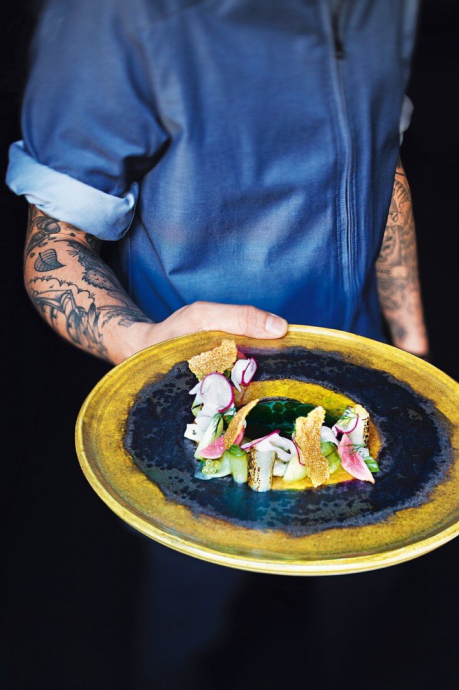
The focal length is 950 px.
Could you tell me how long the crisp cracker shard seen at (312, 446) is in the real world? In centimetres, please. Answer in JSON.

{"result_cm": 5.6}

wondering how long the watermelon radish slice seen at (353, 461) is
In centimetres, please. Answer in JSON.

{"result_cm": 4.0}

How far is the watermelon radish slice seen at (353, 461) to the crisp cracker shard seen at (312, 446)? In centimetres, please. Answer in JSON.

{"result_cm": 3.7}

Is it the crisp cracker shard seen at (312, 446) or the light blue cuff seen at (69, 197) that's closer to the camera? Answer in JSON.

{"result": "crisp cracker shard"}

